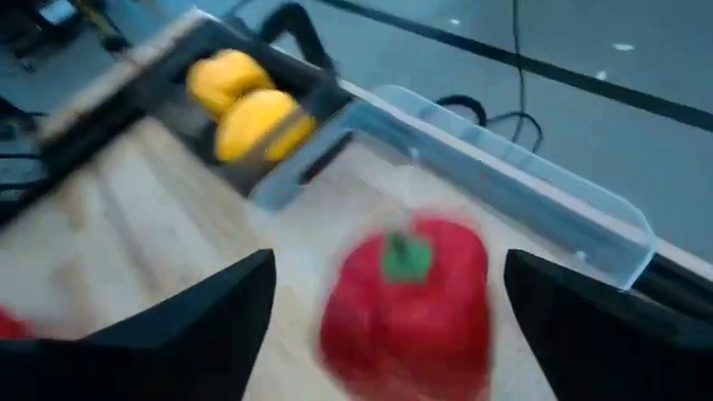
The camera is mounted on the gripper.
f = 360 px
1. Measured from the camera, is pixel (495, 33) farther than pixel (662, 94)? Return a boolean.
True
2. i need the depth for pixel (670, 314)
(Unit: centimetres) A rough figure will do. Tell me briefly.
7cm from the camera.
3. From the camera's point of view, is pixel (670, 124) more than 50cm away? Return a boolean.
True
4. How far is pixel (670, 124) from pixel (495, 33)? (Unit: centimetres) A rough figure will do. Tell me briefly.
Around 81cm, point to point.
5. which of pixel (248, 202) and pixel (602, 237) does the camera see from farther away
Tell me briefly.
Looks like pixel (248, 202).
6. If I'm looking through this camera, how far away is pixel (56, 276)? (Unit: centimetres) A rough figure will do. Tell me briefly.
Roughly 37cm from the viewpoint.
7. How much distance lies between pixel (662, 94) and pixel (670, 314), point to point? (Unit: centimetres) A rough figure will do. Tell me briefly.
Approximately 160cm.
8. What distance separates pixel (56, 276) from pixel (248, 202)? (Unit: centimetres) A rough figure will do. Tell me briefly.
Around 22cm.
